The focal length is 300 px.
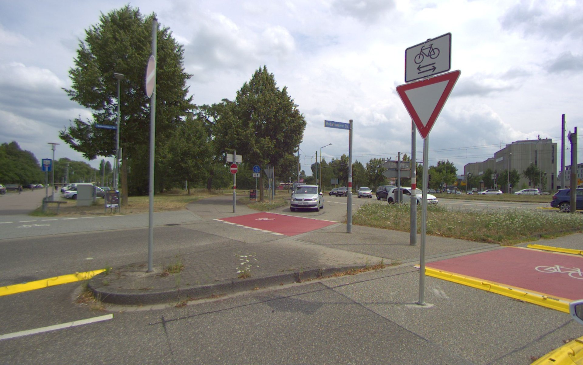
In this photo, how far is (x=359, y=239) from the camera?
8.16m

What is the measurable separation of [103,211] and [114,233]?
7507 mm

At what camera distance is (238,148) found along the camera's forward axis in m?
25.1

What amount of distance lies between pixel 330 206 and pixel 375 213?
21.5 ft

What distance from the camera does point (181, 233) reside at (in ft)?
29.1

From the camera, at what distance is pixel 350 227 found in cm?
1057

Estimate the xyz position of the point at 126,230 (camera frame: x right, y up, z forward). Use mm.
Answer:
(-5226, -1366, 9358)

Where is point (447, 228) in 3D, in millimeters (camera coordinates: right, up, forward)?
(4909, -1336, 9534)

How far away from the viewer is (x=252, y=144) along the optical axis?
24.1 m

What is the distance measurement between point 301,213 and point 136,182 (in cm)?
3357

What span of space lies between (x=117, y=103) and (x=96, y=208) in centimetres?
558

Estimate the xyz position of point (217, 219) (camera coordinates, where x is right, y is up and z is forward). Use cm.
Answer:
(-329, -145, 1294)

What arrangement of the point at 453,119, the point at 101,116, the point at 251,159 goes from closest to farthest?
the point at 453,119
the point at 101,116
the point at 251,159

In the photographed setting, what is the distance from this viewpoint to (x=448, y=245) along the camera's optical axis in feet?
24.4

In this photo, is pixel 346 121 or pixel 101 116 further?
pixel 101 116

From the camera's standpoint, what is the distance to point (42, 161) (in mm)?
15984

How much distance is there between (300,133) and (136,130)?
14415mm

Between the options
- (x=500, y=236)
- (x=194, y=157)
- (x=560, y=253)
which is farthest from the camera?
(x=194, y=157)

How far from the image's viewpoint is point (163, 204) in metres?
19.4

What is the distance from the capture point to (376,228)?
1005 cm

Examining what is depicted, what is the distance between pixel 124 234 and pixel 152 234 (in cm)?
88

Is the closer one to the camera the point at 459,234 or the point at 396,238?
the point at 396,238

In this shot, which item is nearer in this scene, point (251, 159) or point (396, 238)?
point (396, 238)
